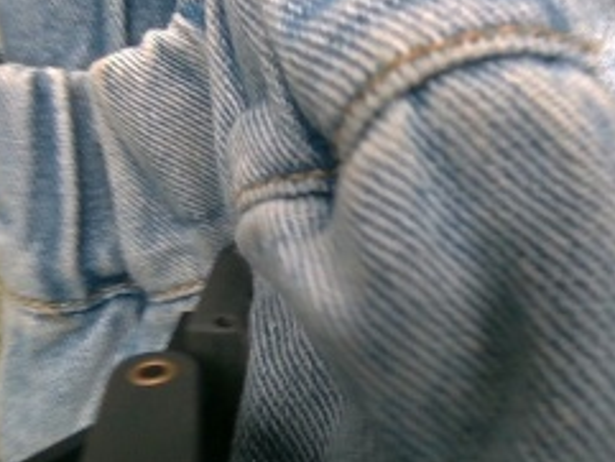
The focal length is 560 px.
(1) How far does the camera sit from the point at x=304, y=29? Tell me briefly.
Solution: Somewhere near 0.064m.
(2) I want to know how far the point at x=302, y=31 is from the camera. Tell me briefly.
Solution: Close to 0.064m.
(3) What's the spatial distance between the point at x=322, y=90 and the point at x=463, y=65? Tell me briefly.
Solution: Straight line: 0.015m.
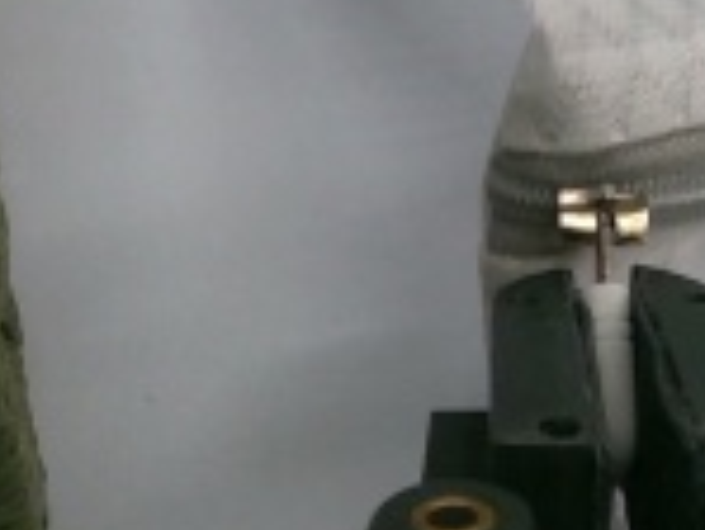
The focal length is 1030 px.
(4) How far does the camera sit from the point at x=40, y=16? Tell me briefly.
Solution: Somewhere near 0.168m.
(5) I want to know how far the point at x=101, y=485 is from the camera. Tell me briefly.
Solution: Close to 0.116m.
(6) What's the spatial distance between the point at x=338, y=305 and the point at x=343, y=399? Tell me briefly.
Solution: Straight line: 0.015m.
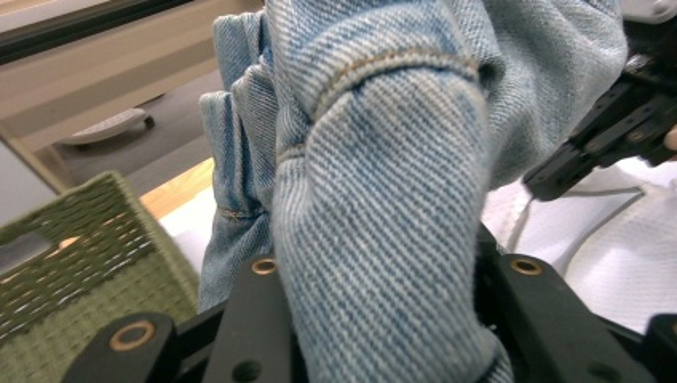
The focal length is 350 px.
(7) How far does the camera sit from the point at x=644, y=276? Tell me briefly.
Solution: Somewhere near 0.325m.
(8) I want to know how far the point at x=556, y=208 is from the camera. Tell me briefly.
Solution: Close to 0.391m.
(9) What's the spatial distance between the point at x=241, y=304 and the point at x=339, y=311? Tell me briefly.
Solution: Straight line: 0.023m.
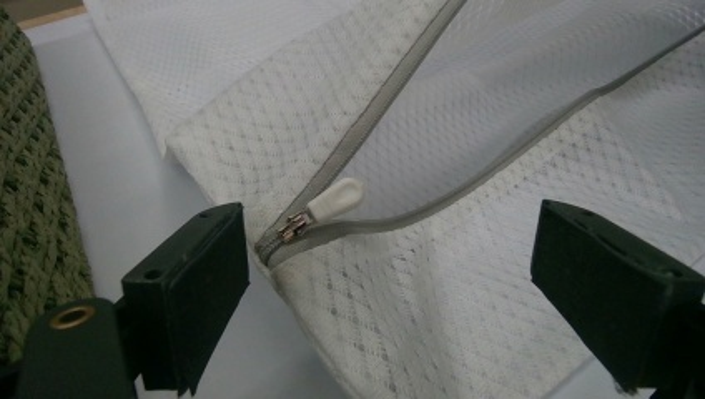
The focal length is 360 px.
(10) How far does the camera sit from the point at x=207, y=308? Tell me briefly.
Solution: Somewhere near 0.076m.
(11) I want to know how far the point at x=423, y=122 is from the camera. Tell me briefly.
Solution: Close to 0.217m.
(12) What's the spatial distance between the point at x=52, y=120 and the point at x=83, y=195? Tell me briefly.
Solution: Straight line: 0.090m.
